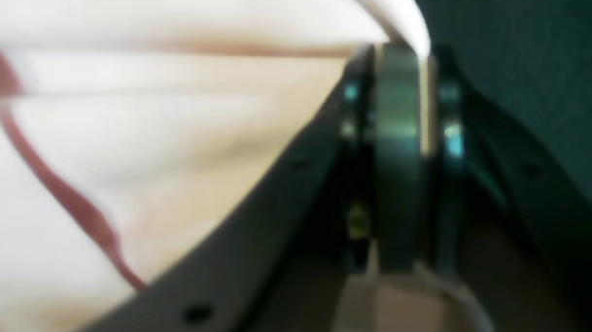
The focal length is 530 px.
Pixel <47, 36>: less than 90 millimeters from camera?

Nope.

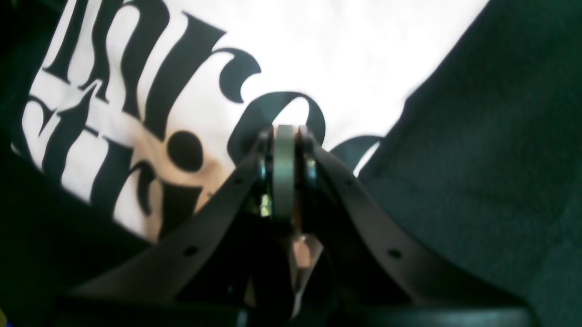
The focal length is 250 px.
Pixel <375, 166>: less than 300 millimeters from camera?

Yep.

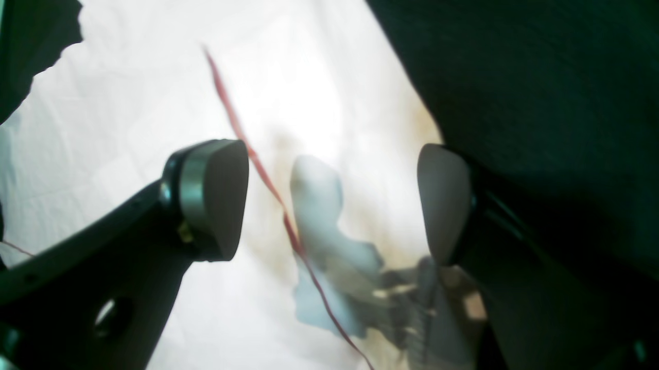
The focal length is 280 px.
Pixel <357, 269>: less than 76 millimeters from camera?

Nope.

